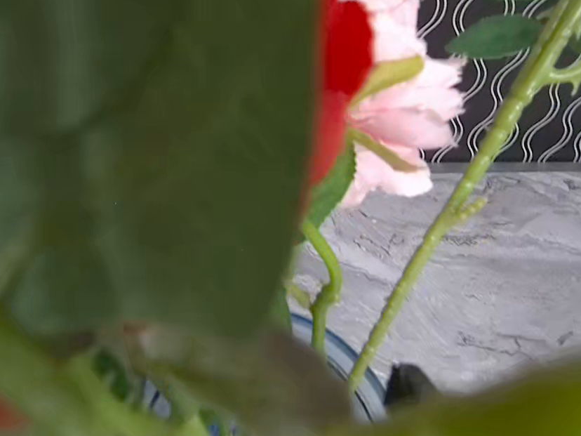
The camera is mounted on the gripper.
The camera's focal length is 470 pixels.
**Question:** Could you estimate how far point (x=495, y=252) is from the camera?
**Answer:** The camera is 54.0 cm from point (x=495, y=252).

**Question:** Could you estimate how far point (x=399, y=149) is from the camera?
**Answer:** The camera is 13.8 cm from point (x=399, y=149).

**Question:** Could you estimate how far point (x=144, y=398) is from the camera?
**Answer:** The camera is 7.7 cm from point (x=144, y=398).

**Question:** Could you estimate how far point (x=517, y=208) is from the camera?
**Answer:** The camera is 59.1 cm from point (x=517, y=208).

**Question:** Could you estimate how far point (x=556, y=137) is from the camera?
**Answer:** The camera is 66.1 cm from point (x=556, y=137).

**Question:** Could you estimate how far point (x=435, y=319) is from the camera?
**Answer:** The camera is 47.5 cm from point (x=435, y=319).

